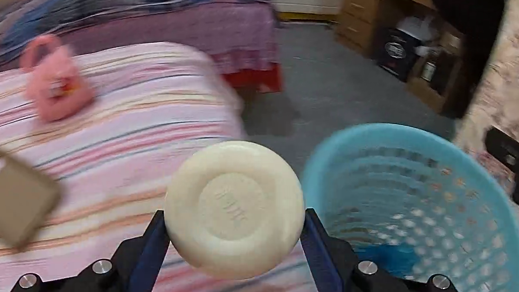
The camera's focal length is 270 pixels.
| width across the round cream soap bar | 5.6 cm |
| the round cream soap bar compared to the tan phone case, nearer | the round cream soap bar |
| spatial distance the tan phone case at (11, 199) to the round cream soap bar at (233, 209) | 21.9 cm |
